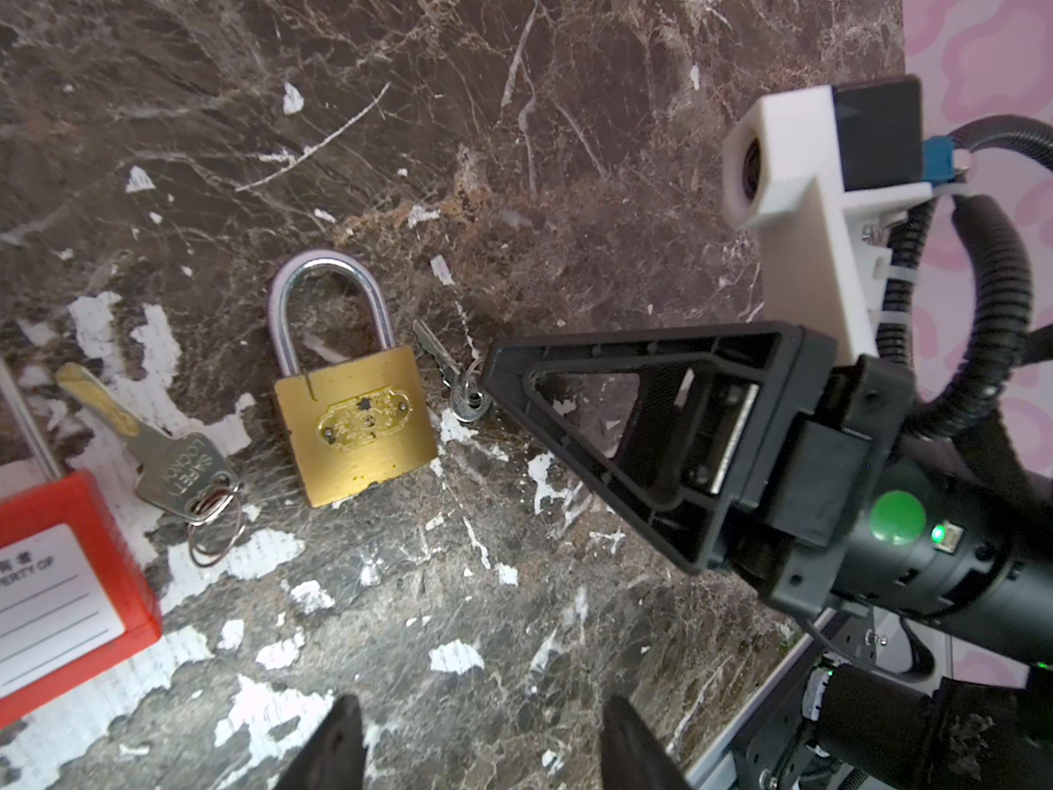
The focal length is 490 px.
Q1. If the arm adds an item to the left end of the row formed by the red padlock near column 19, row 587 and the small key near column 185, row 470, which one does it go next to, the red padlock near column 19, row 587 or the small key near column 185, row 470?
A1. The red padlock.

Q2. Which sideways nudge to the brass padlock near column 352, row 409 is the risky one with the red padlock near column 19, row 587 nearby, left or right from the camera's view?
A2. Left.

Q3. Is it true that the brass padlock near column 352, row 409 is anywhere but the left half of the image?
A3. No.

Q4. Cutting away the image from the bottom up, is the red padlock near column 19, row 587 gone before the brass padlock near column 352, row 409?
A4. Yes.

